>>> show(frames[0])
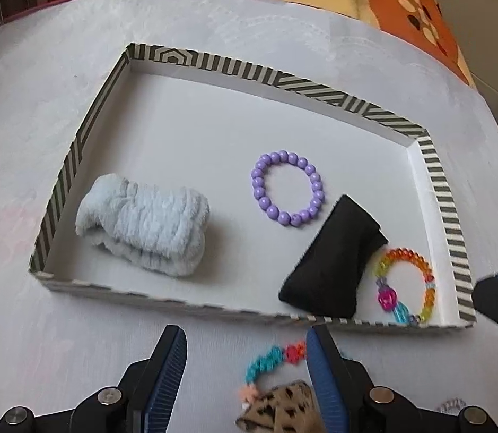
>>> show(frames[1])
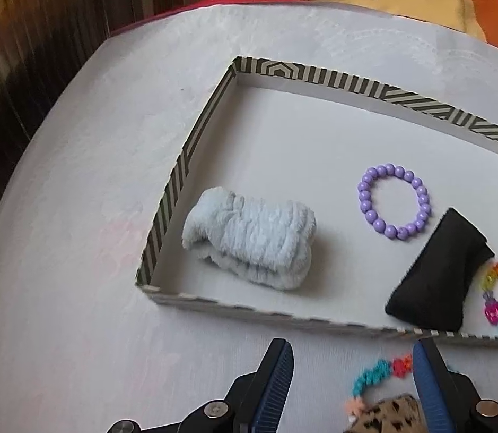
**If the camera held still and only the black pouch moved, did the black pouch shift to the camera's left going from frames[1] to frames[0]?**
yes

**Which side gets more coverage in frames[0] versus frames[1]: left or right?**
right

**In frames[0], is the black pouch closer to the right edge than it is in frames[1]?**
no

